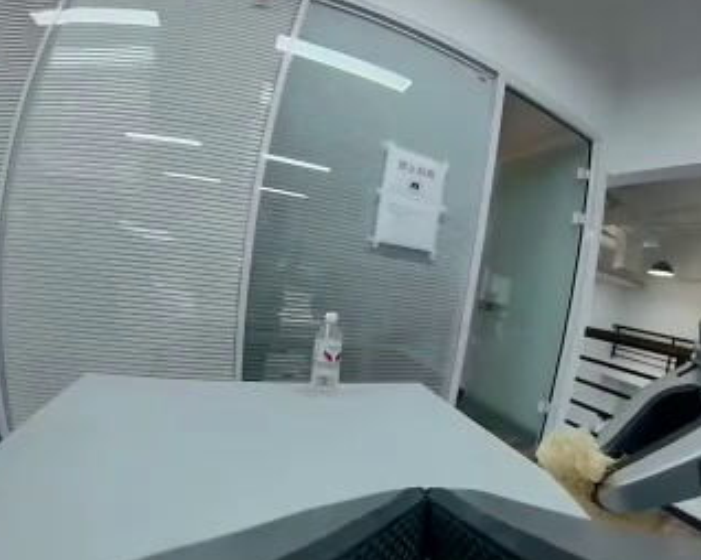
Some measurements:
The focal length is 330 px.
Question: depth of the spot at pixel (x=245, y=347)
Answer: roughly 4.3 feet

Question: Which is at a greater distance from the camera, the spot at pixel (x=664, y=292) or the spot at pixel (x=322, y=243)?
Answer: the spot at pixel (x=664, y=292)

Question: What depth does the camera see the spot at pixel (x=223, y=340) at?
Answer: roughly 4.1 feet

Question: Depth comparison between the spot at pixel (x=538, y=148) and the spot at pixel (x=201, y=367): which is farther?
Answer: the spot at pixel (x=538, y=148)

